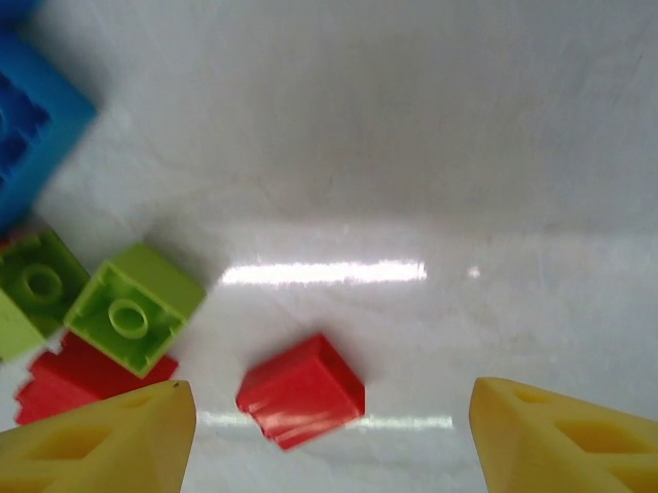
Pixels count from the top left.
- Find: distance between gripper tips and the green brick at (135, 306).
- 3.0in
